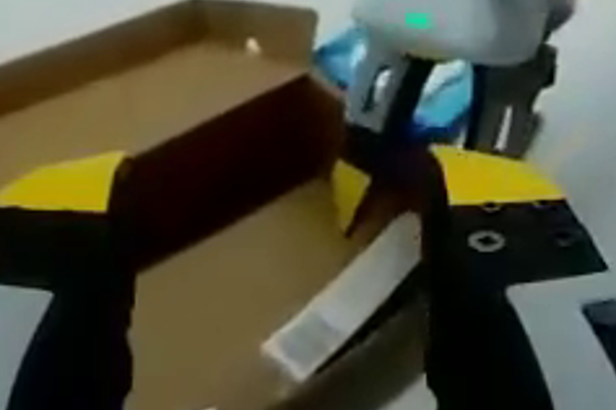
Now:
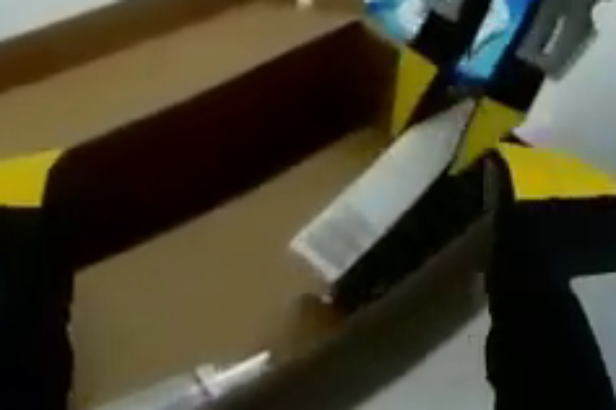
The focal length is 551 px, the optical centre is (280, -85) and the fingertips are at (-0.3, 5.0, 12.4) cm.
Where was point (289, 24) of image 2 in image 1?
[239, 71]
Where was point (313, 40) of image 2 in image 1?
[263, 93]
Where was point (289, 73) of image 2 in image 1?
[234, 128]
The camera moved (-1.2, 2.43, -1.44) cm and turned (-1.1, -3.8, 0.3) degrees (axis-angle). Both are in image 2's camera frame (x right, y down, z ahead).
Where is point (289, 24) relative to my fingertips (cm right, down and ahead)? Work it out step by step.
Match in image 1: (239, 71)
Lens distortion: too large to triangulate
Estimated depth ~ 38.5 cm
Right of the camera ~ 0.7 cm
Down from the camera ~ 7.8 cm
Offset = (right, down, depth) - fingertips = (0.7, 7.8, 38.5) - (-0.3, 5.0, 12.4) = (1.0, 2.8, 26.1) cm
Between the fingers? no
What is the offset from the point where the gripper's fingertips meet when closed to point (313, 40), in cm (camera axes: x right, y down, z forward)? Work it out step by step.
Match in image 1: (263, 93)
Lens distortion: too large to triangulate
Estimated depth ~ 33.7 cm
Right of the camera ~ 2.0 cm
Down from the camera ~ 7.8 cm
Offset = (right, down, depth) - fingertips = (2.0, 7.8, 33.7) - (-0.3, 5.0, 12.4) = (2.3, 2.8, 21.3) cm
Between the fingers? no
